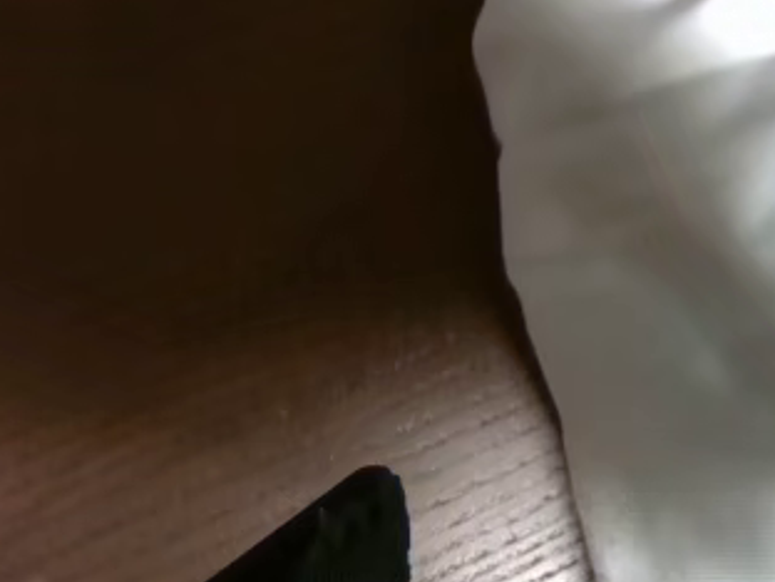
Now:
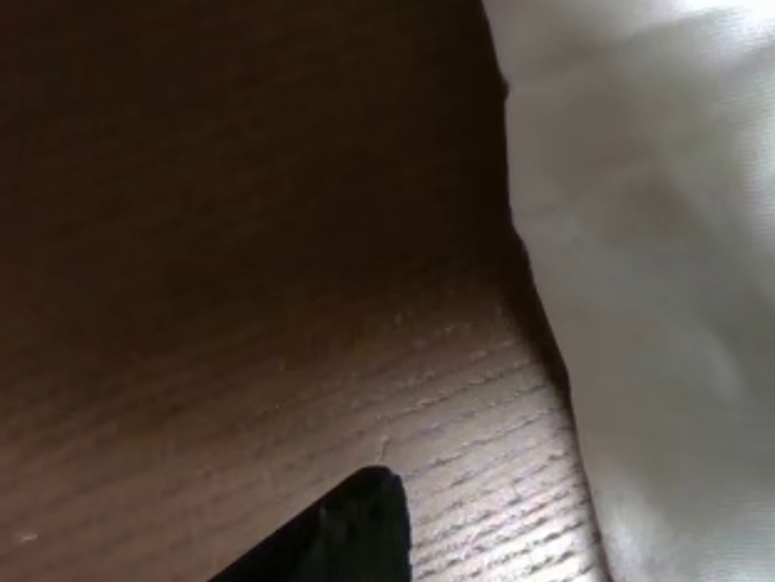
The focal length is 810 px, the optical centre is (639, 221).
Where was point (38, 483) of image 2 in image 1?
[49, 528]
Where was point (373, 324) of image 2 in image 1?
[374, 370]
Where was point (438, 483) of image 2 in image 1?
[437, 524]
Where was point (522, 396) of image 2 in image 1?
[518, 438]
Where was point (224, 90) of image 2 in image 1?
[232, 148]
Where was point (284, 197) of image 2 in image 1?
[288, 249]
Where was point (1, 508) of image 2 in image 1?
[13, 553]
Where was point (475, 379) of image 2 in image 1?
[472, 422]
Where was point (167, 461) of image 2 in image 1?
[174, 505]
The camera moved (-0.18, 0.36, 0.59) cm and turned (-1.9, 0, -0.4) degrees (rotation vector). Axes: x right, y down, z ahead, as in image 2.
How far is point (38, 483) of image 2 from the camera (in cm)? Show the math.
In image 1: (49, 528)
Lens distortion: too large to triangulate
Depth by eye: about 12.3 cm
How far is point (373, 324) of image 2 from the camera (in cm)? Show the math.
In image 1: (374, 370)
Lens distortion: small
Corrected for the turn = (374, 370) rotated by (1.9, 0, 0.4) degrees = (375, 341)
Shift in y = 341 - 324 = 17 px
Pixels from centre = 341 - 221 = 120 px
Depth = (focal length * move down - pixels from centre * move ahead) / shift = (810 * 0.36 - 120 * 0.59) / 17 = (291.6 - 70.8) / 17 = 220.8 / 17 = 13.0 cm
